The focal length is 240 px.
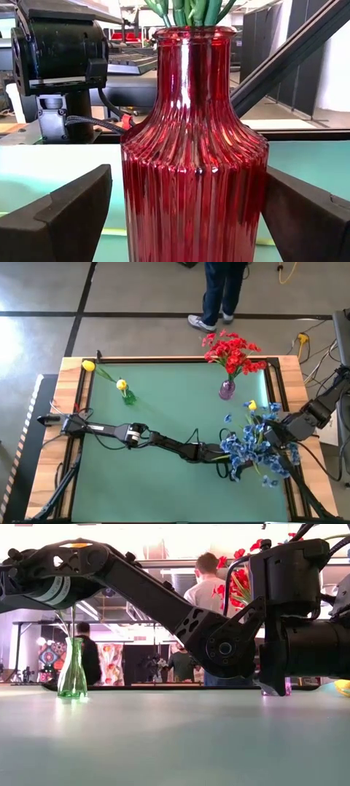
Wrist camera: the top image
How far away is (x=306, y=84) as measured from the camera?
345.7 centimetres

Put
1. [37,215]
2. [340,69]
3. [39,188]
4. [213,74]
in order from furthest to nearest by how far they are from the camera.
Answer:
[340,69] > [39,188] > [213,74] > [37,215]

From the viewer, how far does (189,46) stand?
0.078 meters

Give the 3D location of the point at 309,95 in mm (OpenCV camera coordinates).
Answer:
(1892, -498, 3433)

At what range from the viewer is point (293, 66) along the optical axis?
0.772 ft

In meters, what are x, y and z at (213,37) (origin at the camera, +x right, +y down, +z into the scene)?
(0.012, -0.031, 0.078)

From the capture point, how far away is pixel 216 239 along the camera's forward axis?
0.279 ft

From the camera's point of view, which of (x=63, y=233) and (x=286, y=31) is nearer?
(x=63, y=233)

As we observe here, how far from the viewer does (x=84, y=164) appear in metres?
0.198

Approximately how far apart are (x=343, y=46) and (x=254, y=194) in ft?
12.778

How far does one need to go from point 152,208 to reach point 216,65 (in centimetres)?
5.5

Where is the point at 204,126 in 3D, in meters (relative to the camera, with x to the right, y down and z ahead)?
(0.010, -0.001, 0.083)

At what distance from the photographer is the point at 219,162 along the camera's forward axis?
0.077 meters

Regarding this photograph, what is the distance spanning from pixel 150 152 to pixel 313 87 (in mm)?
3847

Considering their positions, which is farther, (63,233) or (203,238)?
(203,238)

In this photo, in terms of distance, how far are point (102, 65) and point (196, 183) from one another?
20.0 cm

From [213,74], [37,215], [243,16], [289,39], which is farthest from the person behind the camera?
[243,16]

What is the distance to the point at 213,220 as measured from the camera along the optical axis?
8.2cm

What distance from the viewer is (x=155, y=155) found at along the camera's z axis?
0.080 meters

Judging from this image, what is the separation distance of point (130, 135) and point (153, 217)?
32 millimetres

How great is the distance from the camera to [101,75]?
246 millimetres

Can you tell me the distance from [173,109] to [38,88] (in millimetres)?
179

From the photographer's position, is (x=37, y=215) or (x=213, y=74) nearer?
(x=37, y=215)
